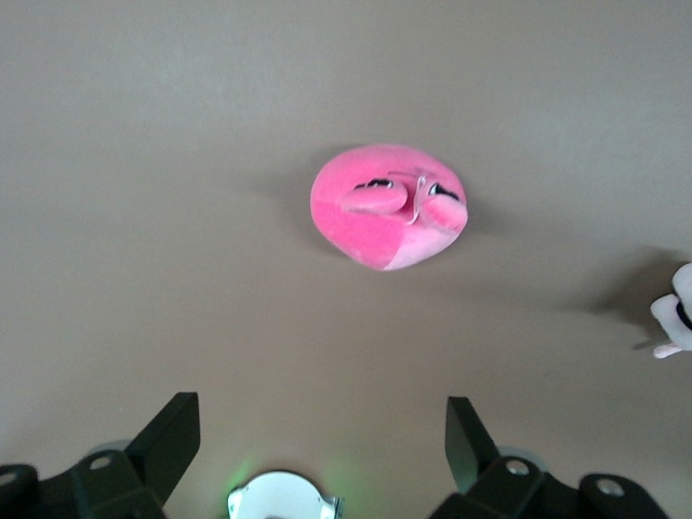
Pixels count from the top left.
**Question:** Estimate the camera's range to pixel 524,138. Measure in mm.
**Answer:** Approximately 544 millimeters.

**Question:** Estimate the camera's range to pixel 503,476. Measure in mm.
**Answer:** Approximately 103 millimeters.

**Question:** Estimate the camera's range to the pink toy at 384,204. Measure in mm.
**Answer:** Approximately 384 millimeters.

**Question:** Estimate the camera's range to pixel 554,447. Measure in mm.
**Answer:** Approximately 670 millimeters.

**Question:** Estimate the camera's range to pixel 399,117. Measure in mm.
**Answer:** Approximately 542 millimeters.

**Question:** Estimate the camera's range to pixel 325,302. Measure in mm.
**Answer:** Approximately 616 millimeters.

